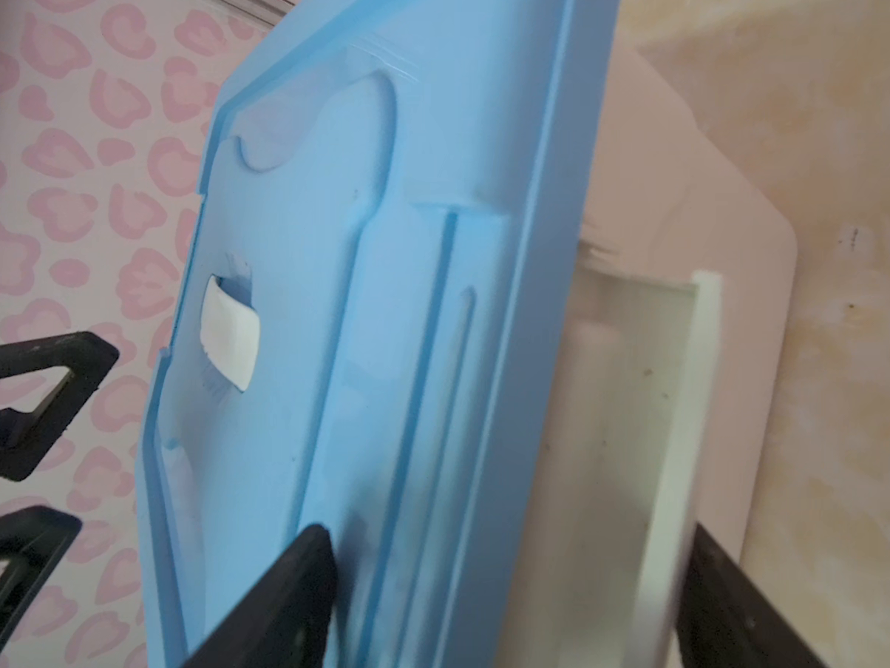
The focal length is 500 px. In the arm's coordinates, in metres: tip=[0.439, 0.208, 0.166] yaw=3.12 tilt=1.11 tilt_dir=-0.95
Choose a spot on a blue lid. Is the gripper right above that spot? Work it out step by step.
Blue lid: at (395, 160)
Going straight down, the gripper lands at: (492, 551)
Error right in the image ~ -0.006 m
Error up in the image ~ 0.072 m
Image right, in the arm's axes = (cos(yaw), sin(yaw)) = (cos(3.12), sin(3.12)) = (-1.000, 0.022)
Image up, in the arm's axes = (-sin(yaw), cos(yaw)) = (-0.022, -1.000)
Move = error right * image right + error up * image up = -0.006 * (-1.000, 0.022) + 0.072 * (-0.022, -1.000) = (0.004, -0.072) m
New position = tip + move = (0.439, 0.208) + (0.004, -0.072) = (0.443, 0.136) m
Distance to move = sqrt(0.004**2 + (-0.072)**2) = 0.072 m
Lined up (within 0.02 m)? 0.072 >= 0.02, so no
